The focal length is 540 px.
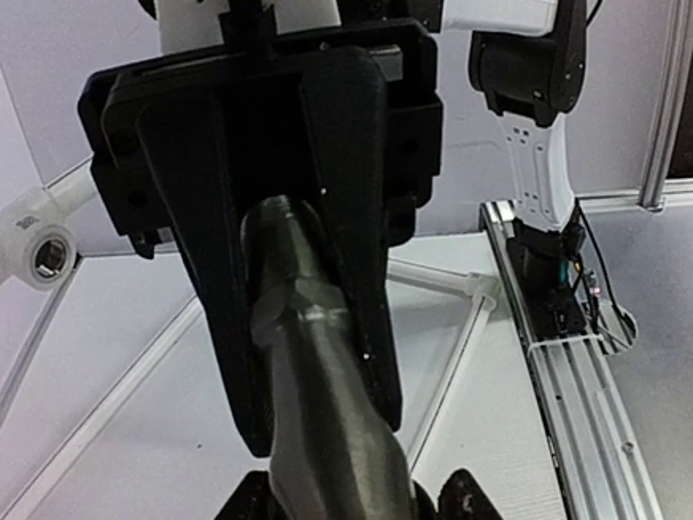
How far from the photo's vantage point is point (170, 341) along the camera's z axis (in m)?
0.726

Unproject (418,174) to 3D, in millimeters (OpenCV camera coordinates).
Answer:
(24, -28, 173)

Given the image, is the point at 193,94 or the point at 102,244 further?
the point at 102,244

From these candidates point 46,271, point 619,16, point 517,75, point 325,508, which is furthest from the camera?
point 619,16

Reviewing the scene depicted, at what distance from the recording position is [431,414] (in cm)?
60.1

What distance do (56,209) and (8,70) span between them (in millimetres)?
635

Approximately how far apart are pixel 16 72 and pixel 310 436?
88.6 cm

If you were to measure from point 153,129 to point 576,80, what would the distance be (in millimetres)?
421

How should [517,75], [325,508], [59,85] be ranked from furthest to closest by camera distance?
[59,85], [517,75], [325,508]

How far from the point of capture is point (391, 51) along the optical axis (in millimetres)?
146

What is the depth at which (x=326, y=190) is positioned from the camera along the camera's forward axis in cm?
11.2

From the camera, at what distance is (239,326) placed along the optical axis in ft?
0.325

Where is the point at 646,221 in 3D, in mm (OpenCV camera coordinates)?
(507, -57, 819)

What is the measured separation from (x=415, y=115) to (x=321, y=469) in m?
0.120

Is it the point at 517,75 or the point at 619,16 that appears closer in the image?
the point at 517,75

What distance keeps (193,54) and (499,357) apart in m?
0.602

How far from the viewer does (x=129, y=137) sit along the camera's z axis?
13.9 centimetres

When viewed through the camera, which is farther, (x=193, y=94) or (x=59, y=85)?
(x=59, y=85)

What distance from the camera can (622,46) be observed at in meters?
0.688

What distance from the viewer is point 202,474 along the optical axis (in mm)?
570

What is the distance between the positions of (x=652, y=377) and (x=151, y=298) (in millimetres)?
724

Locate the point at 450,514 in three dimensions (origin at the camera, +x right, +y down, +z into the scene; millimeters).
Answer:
(18, 44, 86)

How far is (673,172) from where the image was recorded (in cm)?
96.8
